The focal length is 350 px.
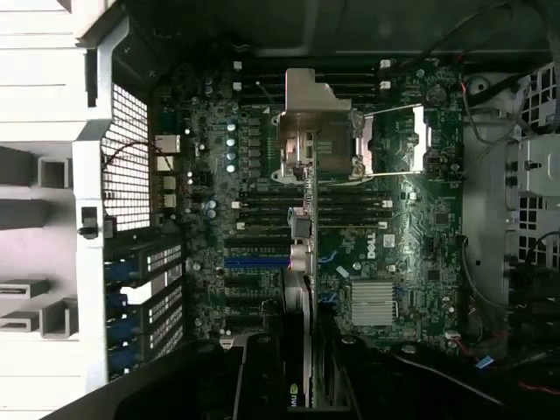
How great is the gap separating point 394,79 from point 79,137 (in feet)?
0.94

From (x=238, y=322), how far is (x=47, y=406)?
242 millimetres

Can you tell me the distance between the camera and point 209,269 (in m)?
0.36

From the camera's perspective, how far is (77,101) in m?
0.37

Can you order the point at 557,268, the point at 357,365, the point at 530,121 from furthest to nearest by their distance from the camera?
the point at 530,121, the point at 557,268, the point at 357,365

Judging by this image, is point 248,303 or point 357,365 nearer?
point 357,365

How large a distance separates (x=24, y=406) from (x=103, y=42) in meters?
0.41

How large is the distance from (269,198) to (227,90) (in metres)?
0.12

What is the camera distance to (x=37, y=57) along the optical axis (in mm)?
375

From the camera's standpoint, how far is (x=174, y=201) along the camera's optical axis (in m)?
0.34

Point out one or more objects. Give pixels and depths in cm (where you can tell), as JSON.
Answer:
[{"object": "CPU socket", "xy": [320, 144]}, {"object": "motherboard", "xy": [411, 227], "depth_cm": 34.8}]

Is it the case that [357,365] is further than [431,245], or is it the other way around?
[431,245]

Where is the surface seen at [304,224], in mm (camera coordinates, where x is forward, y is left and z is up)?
(150, -11, -4)

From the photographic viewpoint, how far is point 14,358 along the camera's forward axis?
0.38 m

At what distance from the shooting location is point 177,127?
350 mm

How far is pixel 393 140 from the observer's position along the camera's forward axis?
1.134 feet

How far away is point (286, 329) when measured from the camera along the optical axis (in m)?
0.14

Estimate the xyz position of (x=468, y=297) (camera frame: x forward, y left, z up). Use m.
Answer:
(0.349, -0.194, -0.086)
